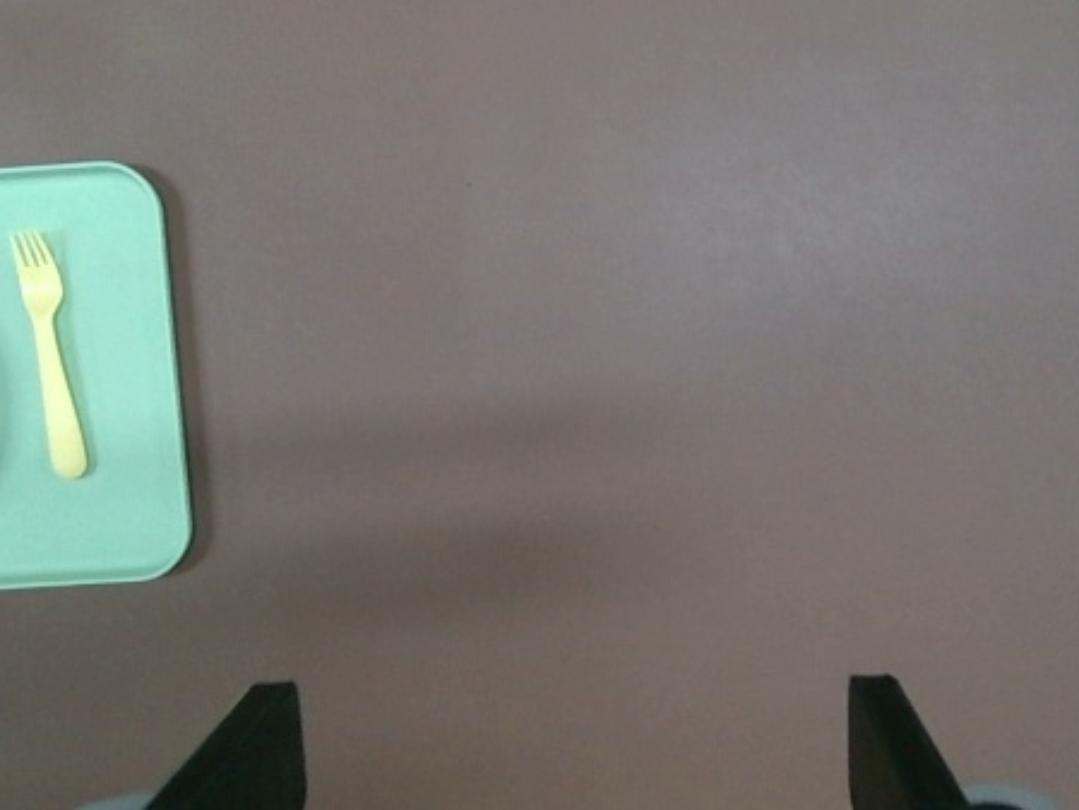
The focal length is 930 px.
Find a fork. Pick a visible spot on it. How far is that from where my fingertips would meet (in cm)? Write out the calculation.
Where the fingertips would meet: at (576, 693), depth ≈ 16.4 cm
Fork: at (51, 378), depth ≈ 58.8 cm
Forward = object depth - fingertip depth = 58.8 - 16.4 = 42.4 cm
Right of the fingertips ≈ -36.3 cm
Down from the fingertips ≈ -4.5 cm
Distance = √(forward² + right² + down²) = √(42.4² + (-36.3)² + (-4.5)²) = 56.0 cm
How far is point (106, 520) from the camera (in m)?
0.595
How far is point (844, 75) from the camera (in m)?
0.573
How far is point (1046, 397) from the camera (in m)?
0.585
